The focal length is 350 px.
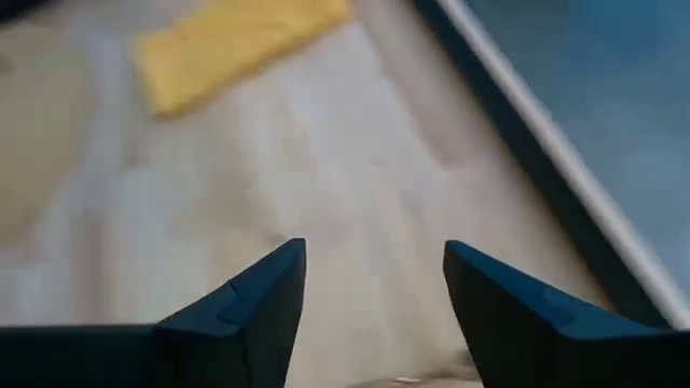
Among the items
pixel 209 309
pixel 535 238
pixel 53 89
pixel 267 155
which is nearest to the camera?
pixel 209 309

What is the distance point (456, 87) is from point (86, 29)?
0.513 metres

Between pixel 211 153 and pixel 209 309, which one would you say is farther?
pixel 211 153

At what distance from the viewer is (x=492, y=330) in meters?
0.079

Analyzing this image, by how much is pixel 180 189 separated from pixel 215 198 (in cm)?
4.4

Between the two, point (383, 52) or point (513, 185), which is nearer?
point (513, 185)

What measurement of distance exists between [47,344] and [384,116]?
32.1cm

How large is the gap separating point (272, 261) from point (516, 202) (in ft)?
0.828

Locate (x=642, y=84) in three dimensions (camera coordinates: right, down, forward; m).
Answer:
(0.248, -0.092, 0.288)

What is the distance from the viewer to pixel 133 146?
39.3 centimetres

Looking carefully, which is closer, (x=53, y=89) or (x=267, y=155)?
(x=267, y=155)

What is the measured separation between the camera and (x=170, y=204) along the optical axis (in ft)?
1.161

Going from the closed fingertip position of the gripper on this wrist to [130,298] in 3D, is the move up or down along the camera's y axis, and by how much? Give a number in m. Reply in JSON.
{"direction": "down", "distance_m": 0.077}

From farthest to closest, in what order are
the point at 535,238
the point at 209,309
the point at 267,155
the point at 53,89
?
the point at 53,89, the point at 267,155, the point at 535,238, the point at 209,309

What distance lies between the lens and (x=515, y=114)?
0.306 meters

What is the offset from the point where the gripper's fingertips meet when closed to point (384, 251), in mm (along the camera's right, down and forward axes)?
(23, 28, 183)

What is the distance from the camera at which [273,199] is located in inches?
13.02

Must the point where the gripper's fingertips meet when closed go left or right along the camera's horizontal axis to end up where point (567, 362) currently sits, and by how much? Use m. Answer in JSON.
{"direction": "right", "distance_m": 0.026}

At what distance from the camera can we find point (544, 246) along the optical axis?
26.6 cm

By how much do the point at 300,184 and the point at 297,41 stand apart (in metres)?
0.170

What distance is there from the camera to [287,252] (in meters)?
0.091

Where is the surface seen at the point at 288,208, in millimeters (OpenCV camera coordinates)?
(-52, 12, 324)

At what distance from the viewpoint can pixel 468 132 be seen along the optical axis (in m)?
0.311

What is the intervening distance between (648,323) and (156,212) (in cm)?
41.9

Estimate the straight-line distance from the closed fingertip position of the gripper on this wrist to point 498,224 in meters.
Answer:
0.204

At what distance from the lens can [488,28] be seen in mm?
333

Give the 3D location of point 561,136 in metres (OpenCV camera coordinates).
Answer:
(0.177, -0.048, 0.283)
